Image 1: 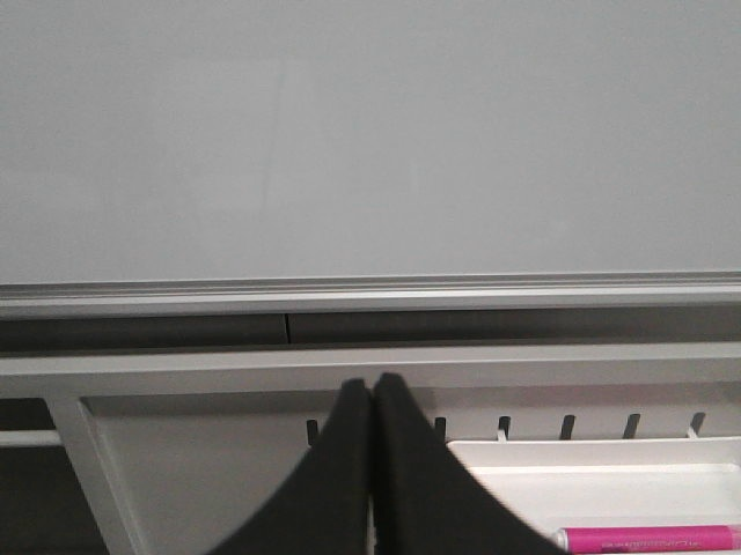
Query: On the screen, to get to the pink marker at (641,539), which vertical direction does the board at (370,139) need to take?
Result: down
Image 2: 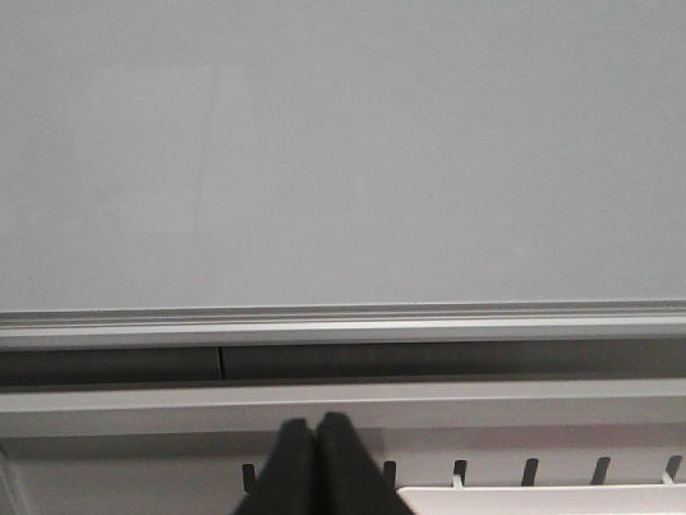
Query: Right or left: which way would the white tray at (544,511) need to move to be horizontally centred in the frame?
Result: left
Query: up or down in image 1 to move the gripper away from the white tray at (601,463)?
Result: up
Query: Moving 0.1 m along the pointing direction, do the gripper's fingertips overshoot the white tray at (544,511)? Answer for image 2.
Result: no
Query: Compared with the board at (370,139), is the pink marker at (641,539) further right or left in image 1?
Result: right
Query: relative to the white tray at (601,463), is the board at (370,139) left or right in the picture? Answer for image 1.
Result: left
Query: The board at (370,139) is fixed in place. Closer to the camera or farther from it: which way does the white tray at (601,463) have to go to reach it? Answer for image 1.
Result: closer
